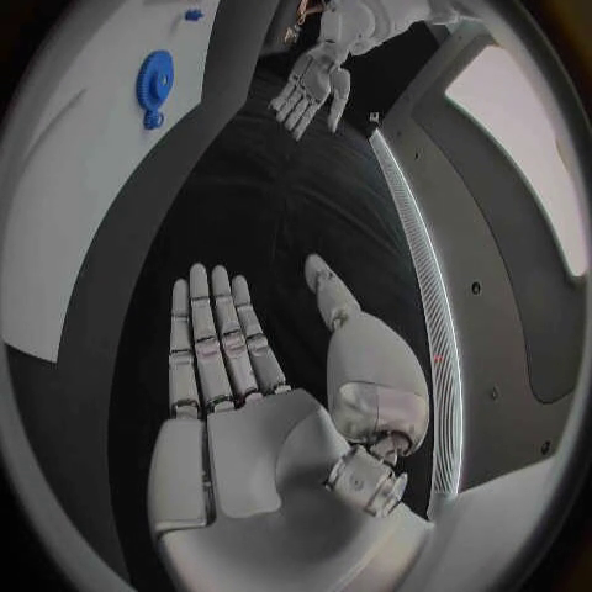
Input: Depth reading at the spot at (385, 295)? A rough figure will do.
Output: 0.96 m
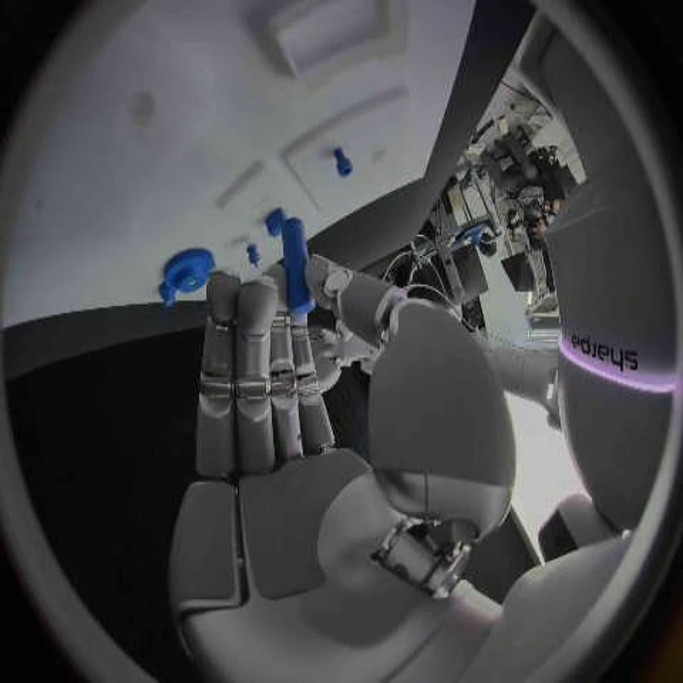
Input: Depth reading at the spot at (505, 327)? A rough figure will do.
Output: 2.70 m
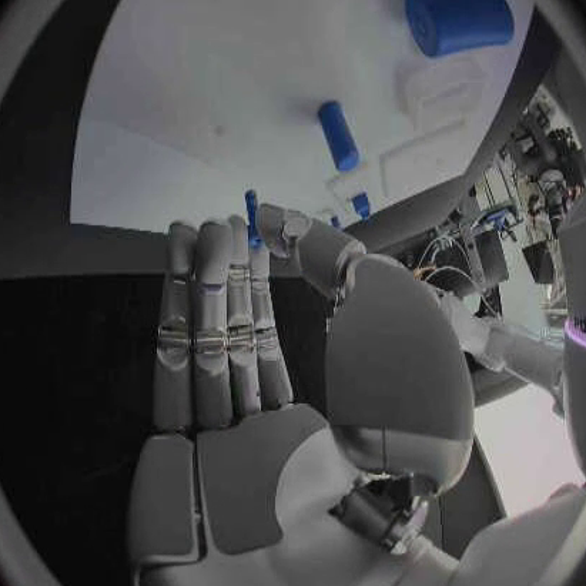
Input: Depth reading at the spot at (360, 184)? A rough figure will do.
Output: 0.23 m
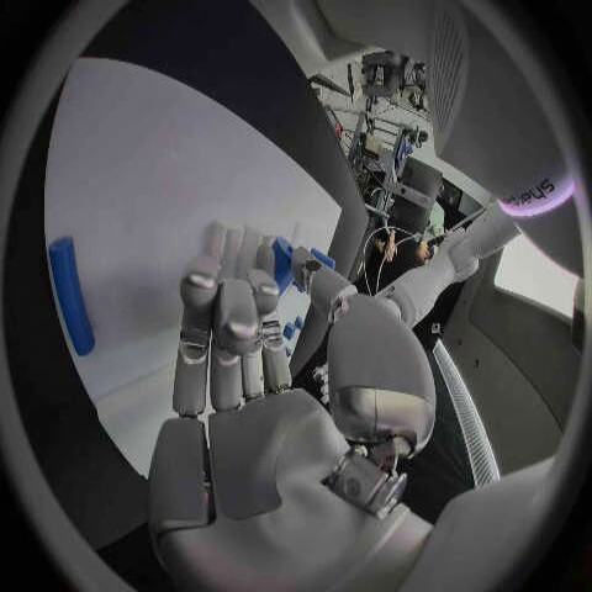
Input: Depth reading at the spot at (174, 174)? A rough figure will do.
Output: 0.08 m
